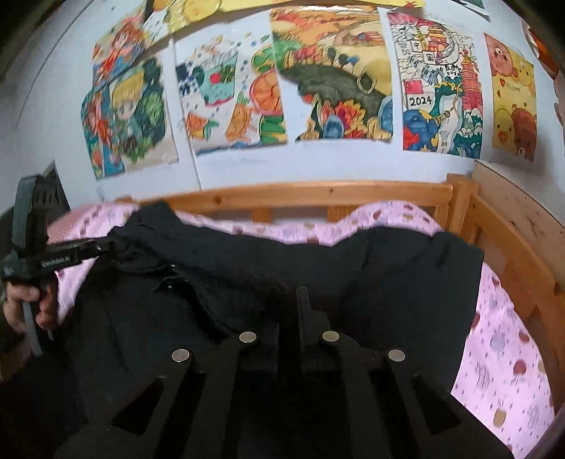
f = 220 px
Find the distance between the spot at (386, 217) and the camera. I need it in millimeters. about 306 millimeters
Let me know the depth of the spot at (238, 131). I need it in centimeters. about 46.9 centimeters
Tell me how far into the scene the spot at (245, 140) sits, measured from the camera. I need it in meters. about 0.479 meters
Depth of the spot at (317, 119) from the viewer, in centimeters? about 42.9 centimeters
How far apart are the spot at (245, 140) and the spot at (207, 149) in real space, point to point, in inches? about 4.2 inches
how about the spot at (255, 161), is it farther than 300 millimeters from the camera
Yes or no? yes
